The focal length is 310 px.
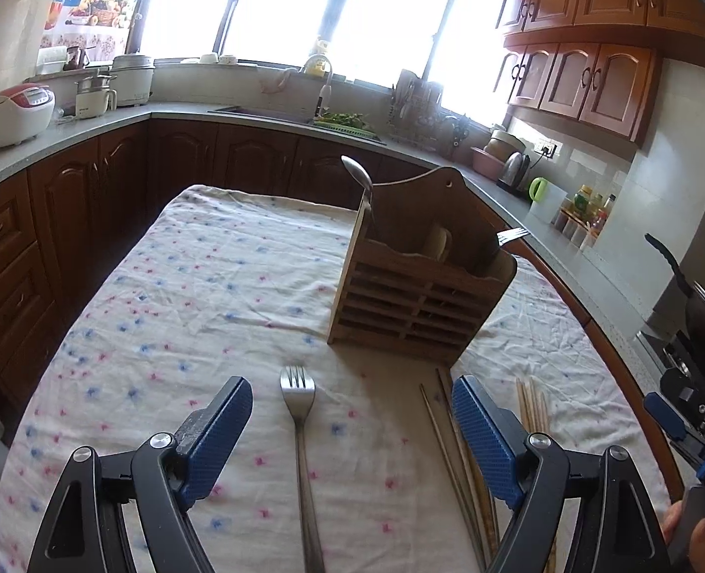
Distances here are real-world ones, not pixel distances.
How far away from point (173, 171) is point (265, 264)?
1.149 meters

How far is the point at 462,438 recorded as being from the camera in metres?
0.241

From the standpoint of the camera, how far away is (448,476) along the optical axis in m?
0.207

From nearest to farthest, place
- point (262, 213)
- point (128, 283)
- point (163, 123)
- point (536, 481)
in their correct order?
point (536, 481) < point (128, 283) < point (262, 213) < point (163, 123)

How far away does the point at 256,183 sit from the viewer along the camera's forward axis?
1230 millimetres

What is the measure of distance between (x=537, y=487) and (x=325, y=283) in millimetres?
335

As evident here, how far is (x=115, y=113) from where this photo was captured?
2.996 ft

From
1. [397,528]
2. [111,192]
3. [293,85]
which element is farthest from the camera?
[293,85]

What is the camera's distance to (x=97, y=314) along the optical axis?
0.227 m

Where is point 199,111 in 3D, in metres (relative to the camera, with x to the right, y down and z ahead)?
(-0.673, -0.784, 1.077)

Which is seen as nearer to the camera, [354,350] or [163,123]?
[354,350]

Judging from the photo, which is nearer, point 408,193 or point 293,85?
point 408,193

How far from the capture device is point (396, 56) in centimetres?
149.2

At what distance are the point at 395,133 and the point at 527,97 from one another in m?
0.751

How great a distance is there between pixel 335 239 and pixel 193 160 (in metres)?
1.049

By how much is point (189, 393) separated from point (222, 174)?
3.983 feet

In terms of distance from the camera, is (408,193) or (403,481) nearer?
(403,481)

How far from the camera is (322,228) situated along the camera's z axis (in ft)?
1.616

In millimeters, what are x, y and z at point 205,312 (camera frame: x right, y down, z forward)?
(-146, 24, 279)

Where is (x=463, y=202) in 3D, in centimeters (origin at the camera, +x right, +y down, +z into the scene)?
(10.8, -8.2, 27.7)

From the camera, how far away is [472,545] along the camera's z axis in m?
0.157

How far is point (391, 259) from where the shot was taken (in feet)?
0.799

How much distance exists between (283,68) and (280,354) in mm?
1858
